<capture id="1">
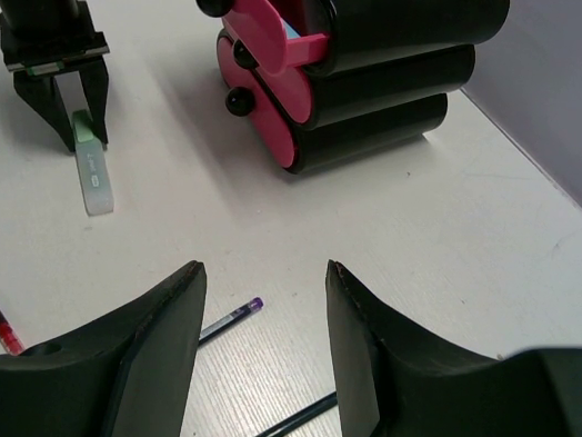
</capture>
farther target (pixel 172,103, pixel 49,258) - Pixel 172,103
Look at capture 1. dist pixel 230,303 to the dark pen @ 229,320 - 0.017m
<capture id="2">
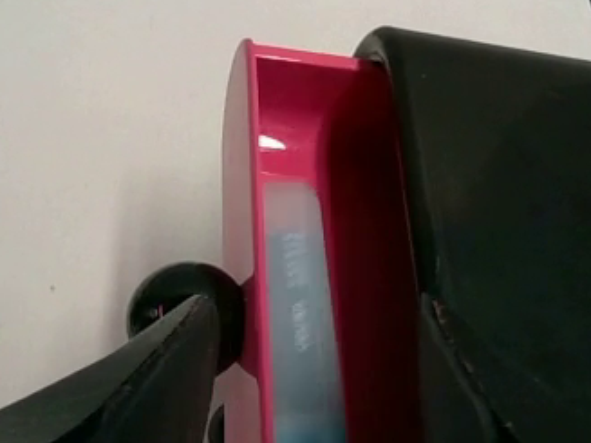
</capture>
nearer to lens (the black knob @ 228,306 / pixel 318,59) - The black knob @ 228,306
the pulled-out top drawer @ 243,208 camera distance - 0.186m
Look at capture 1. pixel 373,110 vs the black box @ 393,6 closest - The black box @ 393,6
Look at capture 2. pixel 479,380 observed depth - 0.097m
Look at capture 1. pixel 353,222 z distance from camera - 0.434m
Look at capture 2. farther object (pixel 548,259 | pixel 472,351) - Pixel 548,259
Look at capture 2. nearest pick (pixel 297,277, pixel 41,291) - Pixel 297,277
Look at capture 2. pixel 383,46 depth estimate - 0.210m
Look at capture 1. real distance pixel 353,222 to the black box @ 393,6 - 0.195m
